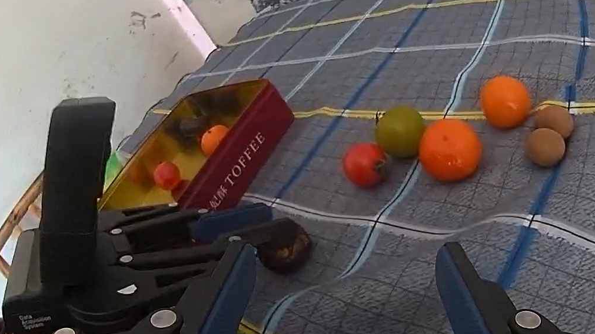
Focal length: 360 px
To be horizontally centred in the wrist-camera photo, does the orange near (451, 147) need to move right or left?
left
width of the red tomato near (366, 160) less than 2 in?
yes
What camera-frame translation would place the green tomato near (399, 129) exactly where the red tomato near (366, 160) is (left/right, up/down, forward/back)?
0.9 in to the left, 0.9 in down, 0.0 in back
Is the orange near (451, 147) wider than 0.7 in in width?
yes
